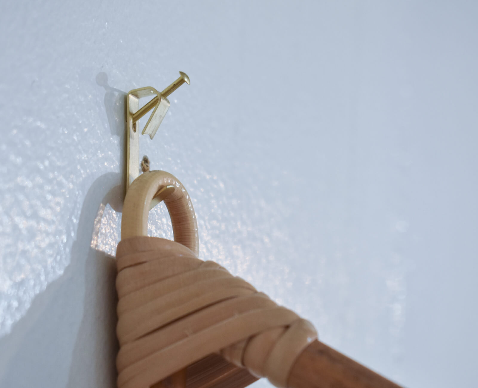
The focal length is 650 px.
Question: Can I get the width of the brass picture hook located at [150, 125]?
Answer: ~0.009 m.

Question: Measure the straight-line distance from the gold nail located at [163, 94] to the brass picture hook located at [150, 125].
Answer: ~0.009 m.

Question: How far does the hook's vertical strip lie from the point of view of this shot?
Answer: ~0.174 m.

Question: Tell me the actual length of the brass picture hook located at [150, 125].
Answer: ~0.035 m.

